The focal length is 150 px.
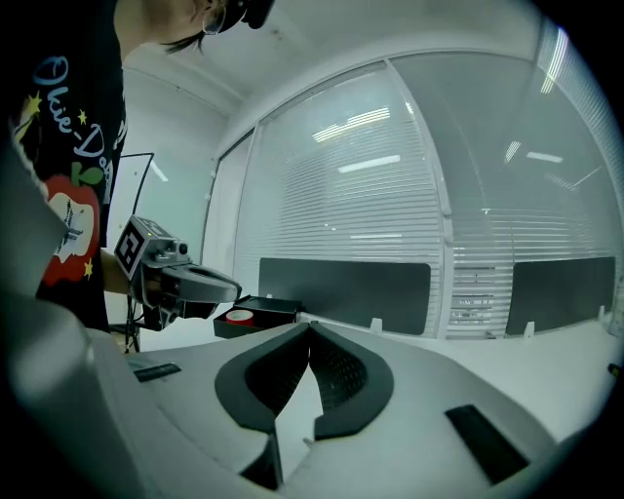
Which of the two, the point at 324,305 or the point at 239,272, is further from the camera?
the point at 239,272

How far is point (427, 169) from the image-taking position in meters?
0.433

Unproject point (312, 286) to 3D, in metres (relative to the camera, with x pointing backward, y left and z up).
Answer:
(-0.612, -0.003, -0.162)

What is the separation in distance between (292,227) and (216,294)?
0.624m

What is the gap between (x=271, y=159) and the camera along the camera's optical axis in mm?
964

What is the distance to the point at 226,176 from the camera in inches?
59.79

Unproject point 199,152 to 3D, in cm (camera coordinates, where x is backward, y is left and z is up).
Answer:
(-148.2, 150.4, 127.7)

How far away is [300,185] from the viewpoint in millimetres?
771

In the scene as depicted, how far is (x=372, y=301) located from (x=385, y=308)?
4.9cm

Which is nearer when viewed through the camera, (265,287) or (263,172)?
(265,287)

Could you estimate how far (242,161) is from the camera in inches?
53.13

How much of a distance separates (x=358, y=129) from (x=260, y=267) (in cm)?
90.9

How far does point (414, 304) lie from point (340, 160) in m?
0.687

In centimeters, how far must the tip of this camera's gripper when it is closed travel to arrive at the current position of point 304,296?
54.7

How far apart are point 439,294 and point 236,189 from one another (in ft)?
5.511

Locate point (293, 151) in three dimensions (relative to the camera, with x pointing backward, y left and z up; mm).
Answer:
(-844, 114, 618)

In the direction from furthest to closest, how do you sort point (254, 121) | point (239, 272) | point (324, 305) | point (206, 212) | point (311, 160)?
point (206, 212)
point (254, 121)
point (239, 272)
point (311, 160)
point (324, 305)

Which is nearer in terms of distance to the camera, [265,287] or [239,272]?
[265,287]

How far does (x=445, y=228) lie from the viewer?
0.387 meters

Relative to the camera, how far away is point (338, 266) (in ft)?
1.833

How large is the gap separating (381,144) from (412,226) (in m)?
0.398

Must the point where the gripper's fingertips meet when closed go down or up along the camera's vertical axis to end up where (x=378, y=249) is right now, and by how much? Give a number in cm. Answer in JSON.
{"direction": "up", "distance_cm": 4.8}

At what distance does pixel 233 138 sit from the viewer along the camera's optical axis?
4.715 ft

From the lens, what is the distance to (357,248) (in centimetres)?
56.5

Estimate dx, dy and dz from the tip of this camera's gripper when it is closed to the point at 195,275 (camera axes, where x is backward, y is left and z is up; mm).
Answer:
(-56, 145, 17)

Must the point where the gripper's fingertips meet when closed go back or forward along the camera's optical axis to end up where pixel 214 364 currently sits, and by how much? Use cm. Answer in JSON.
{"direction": "back", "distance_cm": 6.3}

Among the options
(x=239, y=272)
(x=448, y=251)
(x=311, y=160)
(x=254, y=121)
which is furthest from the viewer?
(x=254, y=121)
